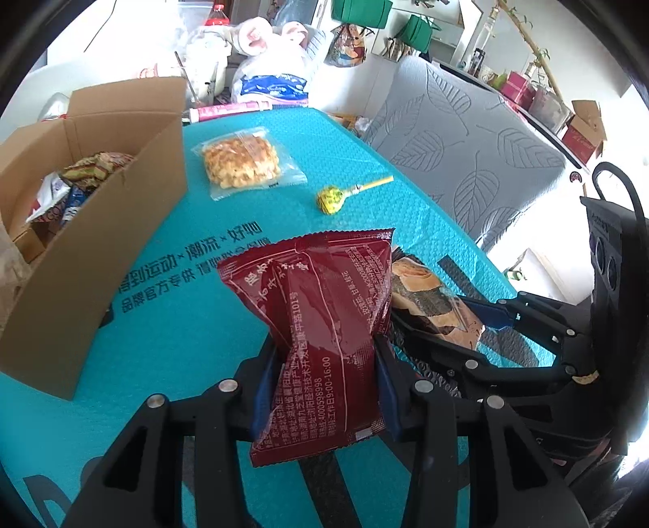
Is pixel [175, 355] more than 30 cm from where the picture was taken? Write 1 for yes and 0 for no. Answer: 0
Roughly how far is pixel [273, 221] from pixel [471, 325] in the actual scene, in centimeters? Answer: Around 18.7 cm, point to point.
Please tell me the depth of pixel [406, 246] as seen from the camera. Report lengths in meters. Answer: The camera is 0.247 m from pixel [406, 246].
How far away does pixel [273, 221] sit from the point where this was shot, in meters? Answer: I'd estimate 0.223 m.
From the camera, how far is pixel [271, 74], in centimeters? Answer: Somewhere near 34.4 cm.
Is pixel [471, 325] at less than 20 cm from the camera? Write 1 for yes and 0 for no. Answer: 1
